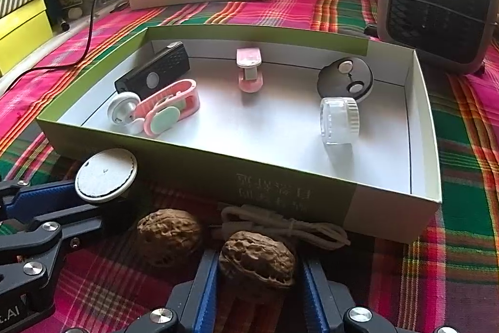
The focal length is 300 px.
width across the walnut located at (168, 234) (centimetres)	3
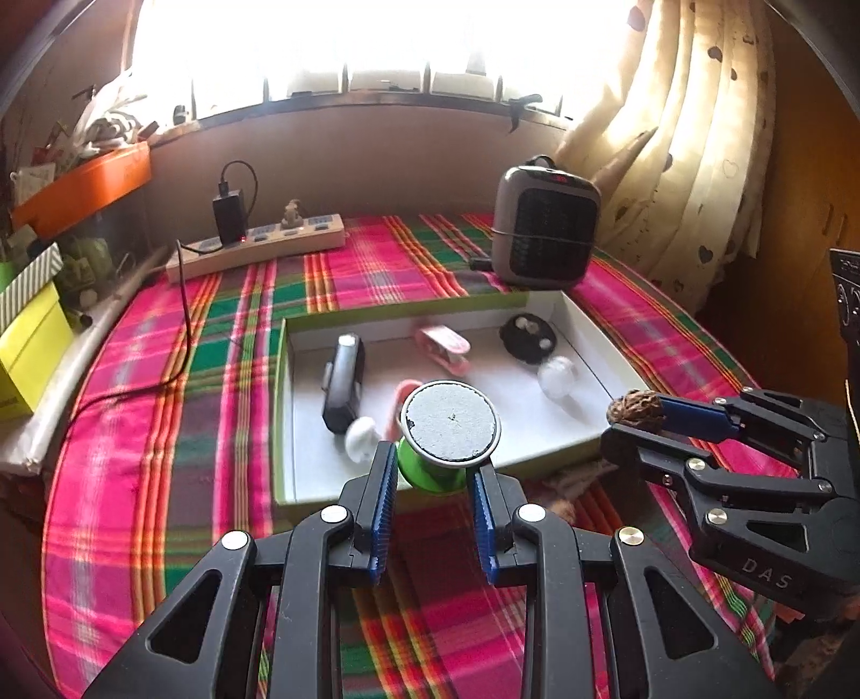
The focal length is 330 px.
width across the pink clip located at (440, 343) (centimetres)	3
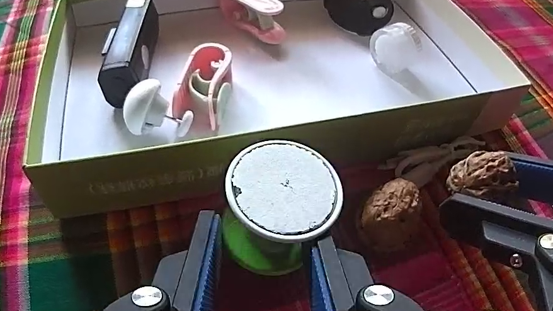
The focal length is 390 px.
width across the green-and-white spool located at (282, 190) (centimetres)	3
